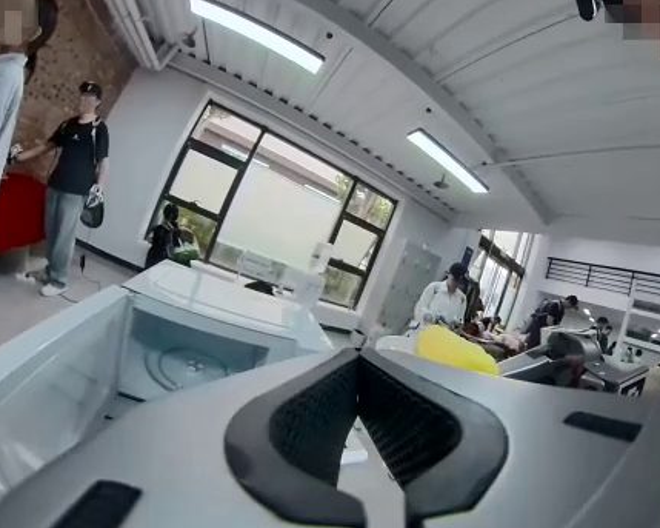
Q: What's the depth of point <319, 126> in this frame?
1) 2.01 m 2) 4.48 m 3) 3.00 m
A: 3) 3.00 m
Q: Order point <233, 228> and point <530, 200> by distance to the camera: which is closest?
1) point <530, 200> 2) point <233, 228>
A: 1) point <530, 200>
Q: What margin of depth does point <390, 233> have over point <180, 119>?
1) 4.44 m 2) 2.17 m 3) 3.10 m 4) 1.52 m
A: 4) 1.52 m
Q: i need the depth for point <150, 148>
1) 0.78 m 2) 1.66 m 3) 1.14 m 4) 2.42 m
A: 4) 2.42 m
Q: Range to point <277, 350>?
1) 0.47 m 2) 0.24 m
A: 1) 0.47 m
